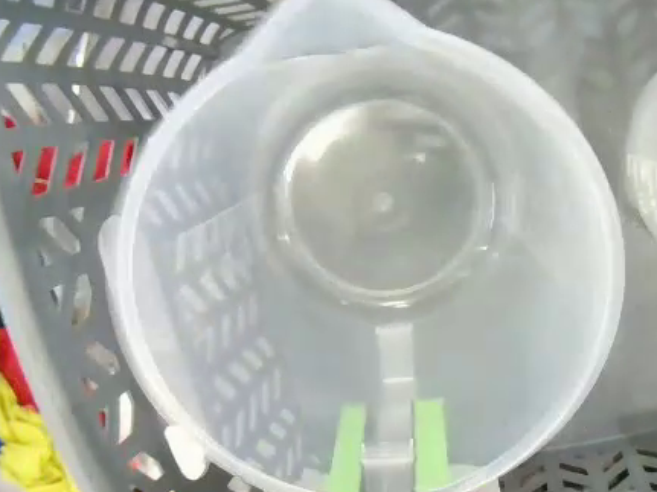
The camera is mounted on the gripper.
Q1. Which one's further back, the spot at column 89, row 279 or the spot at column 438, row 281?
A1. It's the spot at column 438, row 281.

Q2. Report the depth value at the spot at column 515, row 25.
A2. 7.3in from the camera.

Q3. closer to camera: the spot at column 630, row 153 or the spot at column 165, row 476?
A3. The spot at column 165, row 476 is closer to the camera.

